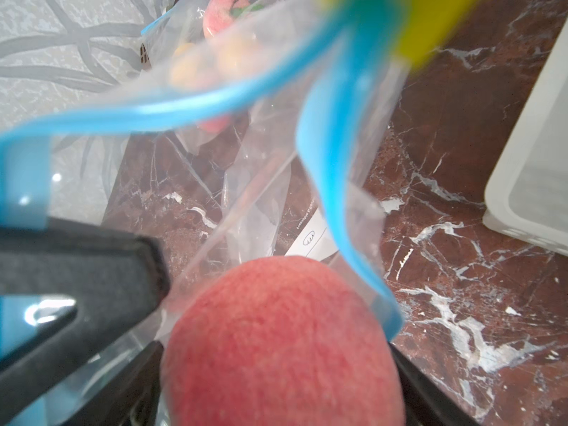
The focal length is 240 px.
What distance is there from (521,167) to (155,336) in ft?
1.55

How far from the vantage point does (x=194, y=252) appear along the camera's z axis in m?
0.37

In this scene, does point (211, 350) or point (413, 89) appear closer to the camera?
point (211, 350)

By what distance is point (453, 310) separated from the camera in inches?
8.62

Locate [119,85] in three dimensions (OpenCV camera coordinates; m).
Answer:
(-0.369, -0.266, 0.510)

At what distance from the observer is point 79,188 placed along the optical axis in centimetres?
51.2

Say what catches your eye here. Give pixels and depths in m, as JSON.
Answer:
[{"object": "peach", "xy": [281, 342], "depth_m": 0.065}]

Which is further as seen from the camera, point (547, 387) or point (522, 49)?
point (522, 49)

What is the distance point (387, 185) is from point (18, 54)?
0.62 metres

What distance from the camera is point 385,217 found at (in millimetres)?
254

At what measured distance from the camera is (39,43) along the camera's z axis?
0.40 meters

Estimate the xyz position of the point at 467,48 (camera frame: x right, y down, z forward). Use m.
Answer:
(0.175, -0.147, 0.245)

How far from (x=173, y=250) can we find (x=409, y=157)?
363 mm

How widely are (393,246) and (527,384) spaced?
0.421ft

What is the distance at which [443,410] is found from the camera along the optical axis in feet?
0.21

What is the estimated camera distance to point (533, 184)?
0.21 meters

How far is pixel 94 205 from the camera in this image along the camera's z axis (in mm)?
546

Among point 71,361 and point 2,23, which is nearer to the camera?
point 71,361
